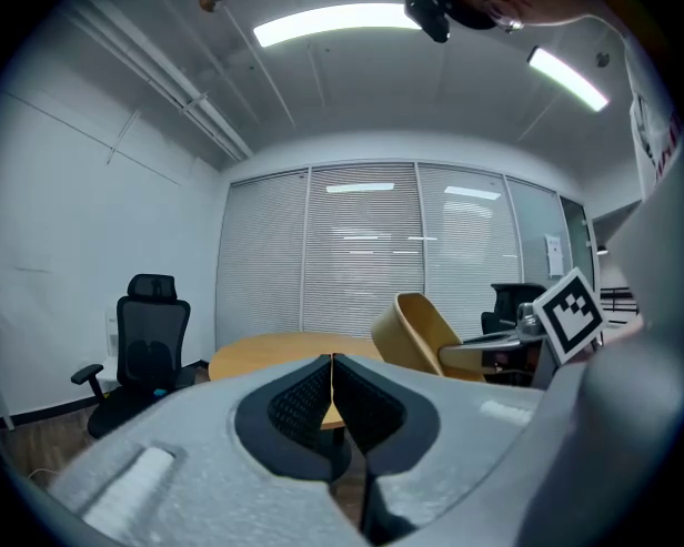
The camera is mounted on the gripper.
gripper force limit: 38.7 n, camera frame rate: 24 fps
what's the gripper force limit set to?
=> the gripper force limit is set to 38.7 n.
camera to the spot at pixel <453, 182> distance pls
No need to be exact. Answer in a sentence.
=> That's 1.4 m.
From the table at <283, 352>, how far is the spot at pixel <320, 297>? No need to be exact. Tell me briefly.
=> Roughly 0.7 m in a straight line.
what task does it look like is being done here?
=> it's hard to say, as the gripper's jaws look closed and empty and no clear task is under way.
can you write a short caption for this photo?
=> a fisheye view from a gripper in a white office with glass walls and closed blinds.
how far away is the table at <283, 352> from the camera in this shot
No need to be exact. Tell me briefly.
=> About 0.9 m from the camera.
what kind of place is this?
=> it looks like an office or meeting room with white walls and glass partitions.
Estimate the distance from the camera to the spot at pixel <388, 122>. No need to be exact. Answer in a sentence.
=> The depth is 1.5 m.
